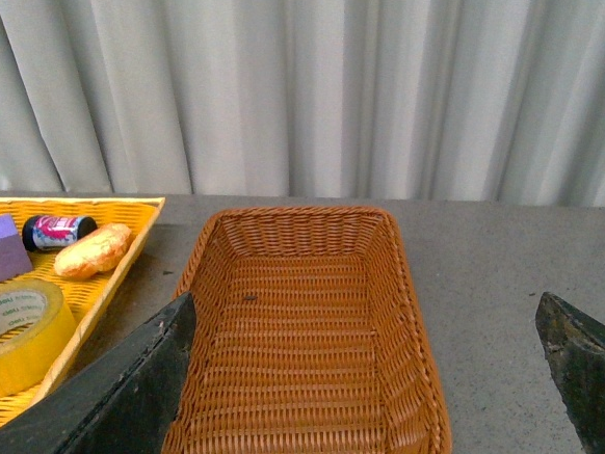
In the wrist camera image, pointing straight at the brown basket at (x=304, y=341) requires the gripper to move down.
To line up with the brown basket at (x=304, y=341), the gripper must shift left.
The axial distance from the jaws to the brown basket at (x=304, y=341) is 229 millimeters.
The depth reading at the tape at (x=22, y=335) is 374 millimeters.
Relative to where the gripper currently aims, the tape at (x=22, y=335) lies 284 millimeters left and 217 millimeters down.
